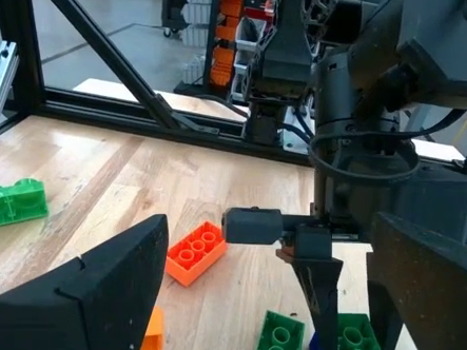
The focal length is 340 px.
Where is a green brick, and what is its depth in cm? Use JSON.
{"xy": [0, 205], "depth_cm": 32.2}
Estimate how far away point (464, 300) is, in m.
0.07
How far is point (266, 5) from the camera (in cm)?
211.7
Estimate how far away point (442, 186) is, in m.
0.16
